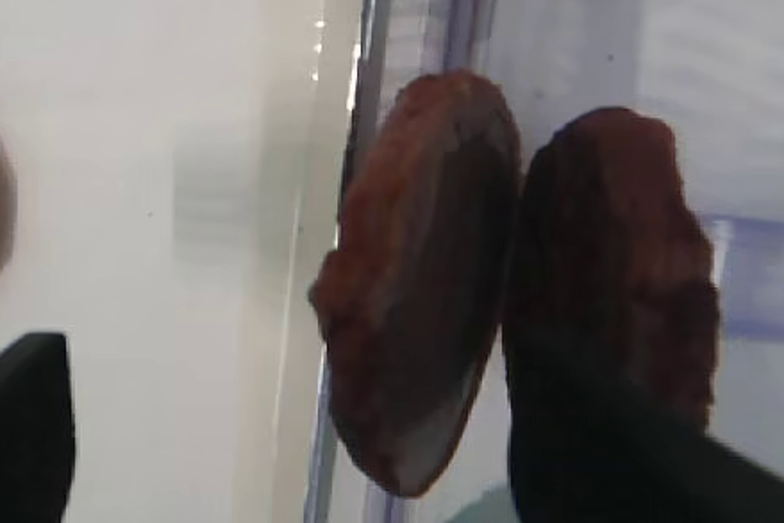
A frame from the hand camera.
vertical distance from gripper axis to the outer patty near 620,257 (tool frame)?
Up 0.004m.
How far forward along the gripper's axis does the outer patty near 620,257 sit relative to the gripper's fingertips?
0.035m.
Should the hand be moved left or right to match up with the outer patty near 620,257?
Right.
